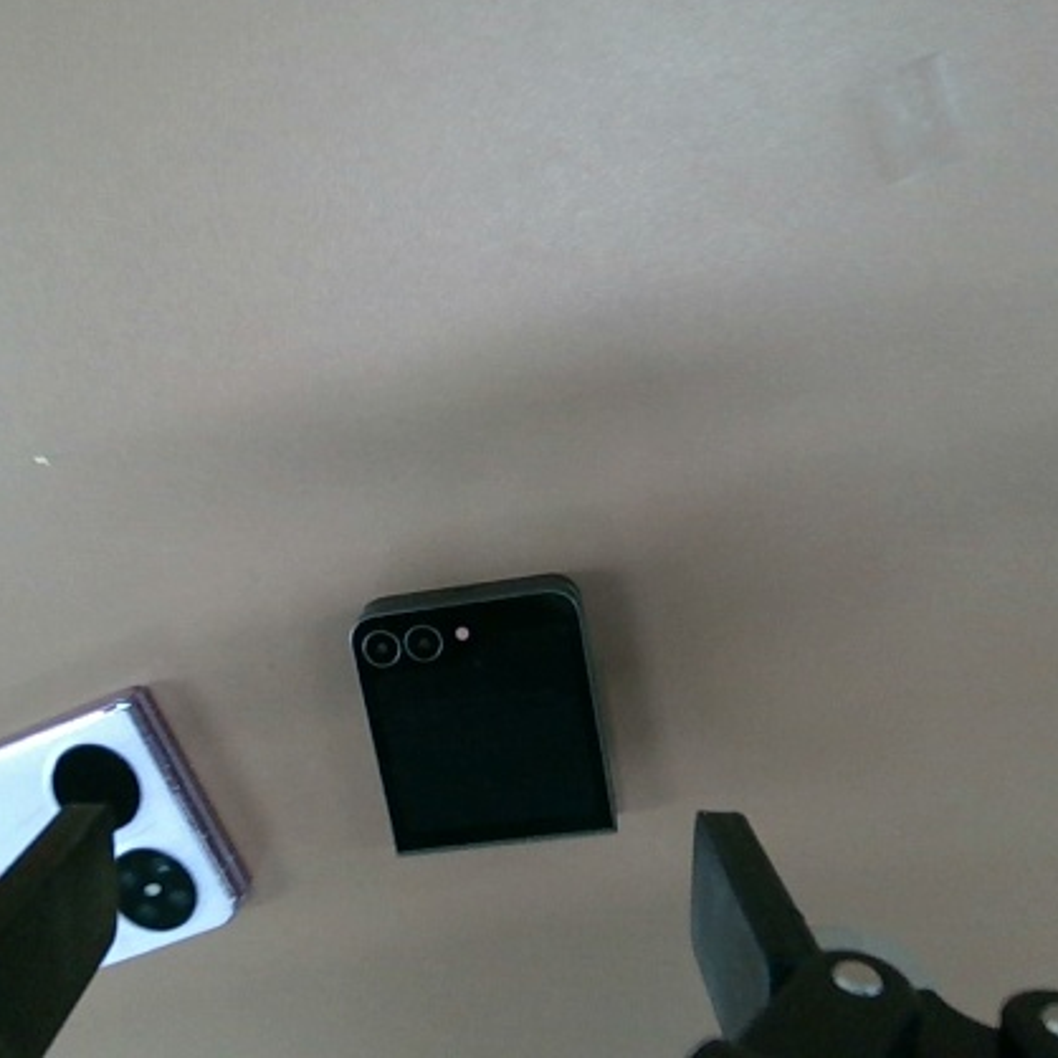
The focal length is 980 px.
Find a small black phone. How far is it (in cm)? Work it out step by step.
Location: (474, 672)
Endpoints: (461, 588), (500, 840)
Size in the image = √((500 − 461)² + (840 − 588)²) = 255 px
True size ≈ 8.3 cm
Distance from the camera = focal length × true size / size in the image = 980 × 8.3 / 255 = 31.9 cm
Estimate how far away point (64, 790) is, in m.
0.320
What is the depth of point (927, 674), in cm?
30.0
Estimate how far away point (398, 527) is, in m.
0.308
